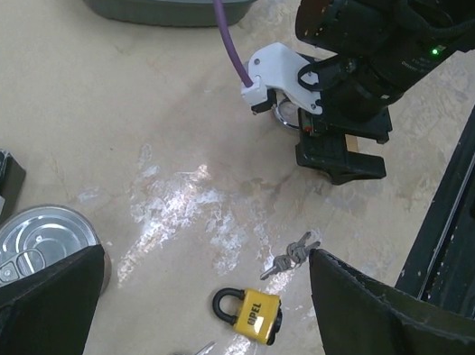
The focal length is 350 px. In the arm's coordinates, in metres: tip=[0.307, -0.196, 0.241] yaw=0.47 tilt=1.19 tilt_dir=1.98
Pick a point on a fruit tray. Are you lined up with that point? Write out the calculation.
Fruit tray: at (113, 3)
Going straight down, the gripper lands at: (175, 295)
Offset right in the picture ~ -0.091 m
Offset up in the picture ~ 0.321 m
Picture right, in the arm's axes = (cos(yaw), sin(yaw)) = (cos(0.47), sin(0.47)) = (0.892, 0.453)
Picture up, in the arm's axes = (-sin(yaw), cos(yaw)) = (-0.453, 0.892)
Move = offset right * picture right + offset up * picture up = -0.091 * (0.892, 0.453) + 0.321 * (-0.453, 0.892) = (-0.227, 0.245) m
Goal = tip + move = (0.307, -0.196) + (-0.227, 0.245) = (0.080, 0.049) m
Length of the move = sqrt((-0.227)**2 + 0.245**2) = 0.334 m
Lined up (within 0.02 m)? 0.334 >= 0.02, so no
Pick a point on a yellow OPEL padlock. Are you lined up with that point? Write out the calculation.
Yellow OPEL padlock: at (257, 320)
Going straight down, the gripper lands at: (175, 295)
Offset right in the picture ~ 0.079 m
Offset up in the picture ~ -0.023 m
Picture right, in the arm's axes = (cos(yaw), sin(yaw)) = (cos(0.47), sin(0.47)) = (0.892, 0.453)
Picture up, in the arm's axes = (-sin(yaw), cos(yaw)) = (-0.453, 0.892)
Move = offset right * picture right + offset up * picture up = 0.079 * (0.892, 0.453) + (-0.023) * (-0.453, 0.892) = (0.081, 0.015) m
Goal = tip + move = (0.307, -0.196) + (0.081, 0.015) = (0.388, -0.181) m
Length of the move = sqrt(0.081**2 + 0.015**2) = 0.082 m
Lined up (within 0.02 m)? 0.082 >= 0.02, so no
